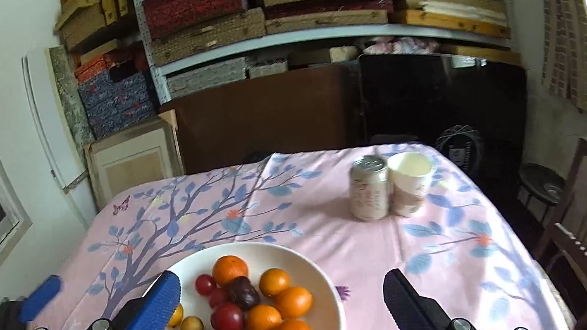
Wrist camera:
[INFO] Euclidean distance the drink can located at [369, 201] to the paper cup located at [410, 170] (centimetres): 8.1
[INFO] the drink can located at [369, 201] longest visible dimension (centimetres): 10.1
